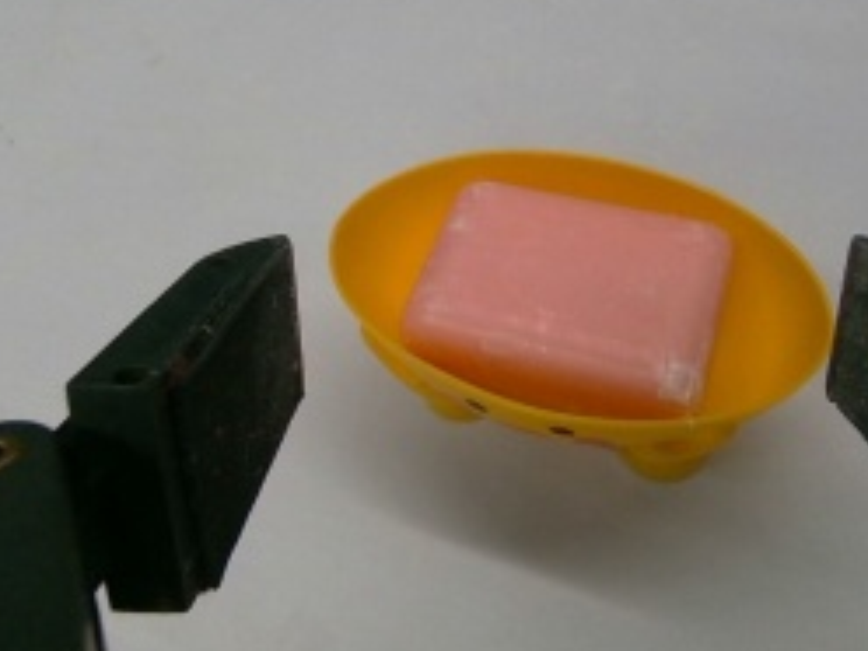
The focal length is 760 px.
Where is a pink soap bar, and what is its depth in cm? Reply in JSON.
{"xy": [561, 309], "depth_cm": 18.4}
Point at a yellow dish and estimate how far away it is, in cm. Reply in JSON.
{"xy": [775, 334], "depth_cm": 19.0}
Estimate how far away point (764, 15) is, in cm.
32.1
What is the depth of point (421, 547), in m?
0.21
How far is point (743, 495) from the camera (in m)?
0.21
